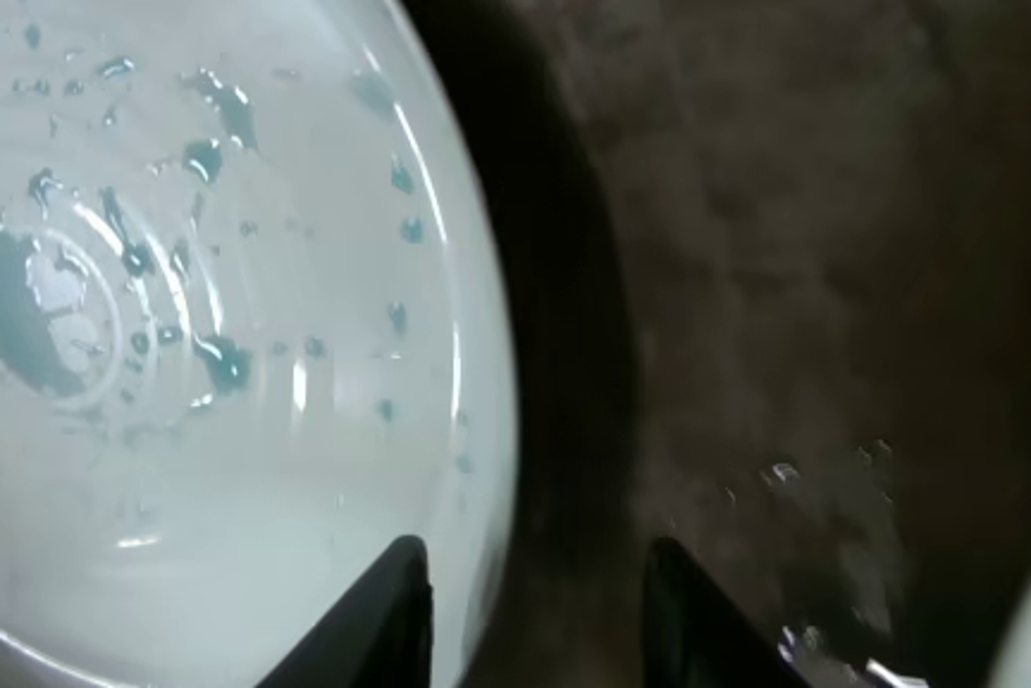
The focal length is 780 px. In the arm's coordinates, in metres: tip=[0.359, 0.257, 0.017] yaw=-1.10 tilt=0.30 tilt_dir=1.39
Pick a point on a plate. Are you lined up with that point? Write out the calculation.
Plate: at (149, 354)
Spot straight below the gripper: (574, 482)
Offset right in the image: about -0.071 m
Offset up in the image: about 0.015 m
Image right, in the arm's axes = (cos(yaw), sin(yaw)) = (cos(-1.10), sin(-1.10)) = (0.454, -0.891)
Image up, in the arm's axes = (-sin(yaw), cos(yaw)) = (0.891, 0.454)
Move = offset right * image right + offset up * image up = -0.071 * (0.454, -0.891) + 0.015 * (0.891, 0.454) = (-0.019, 0.070) m
Target = tip + move = (0.359, 0.257) + (-0.019, 0.070) = (0.340, 0.327) m
Distance to move = sqrt((-0.019)^2 + 0.070^2) = 0.073 m
Lined up (within 0.02 m)? 0.073 >= 0.02, so no
